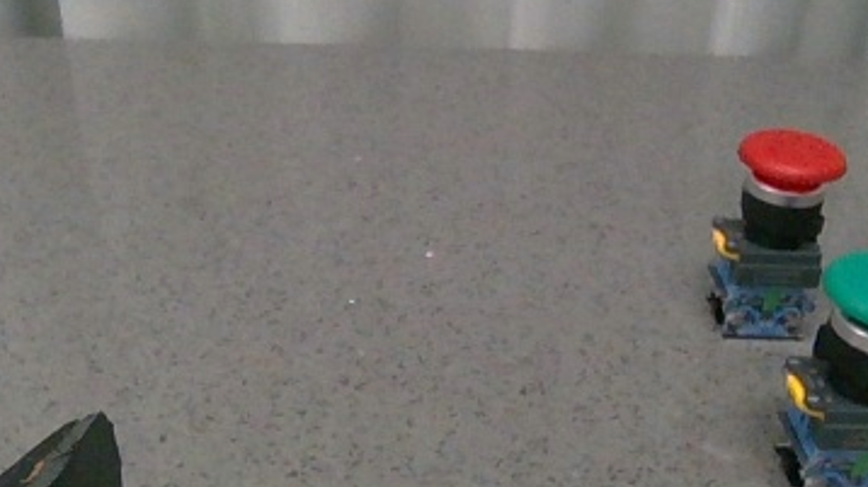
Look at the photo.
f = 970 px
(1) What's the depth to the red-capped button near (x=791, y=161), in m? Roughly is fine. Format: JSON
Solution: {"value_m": 0.35}
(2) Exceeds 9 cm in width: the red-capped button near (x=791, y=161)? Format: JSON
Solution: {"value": false}
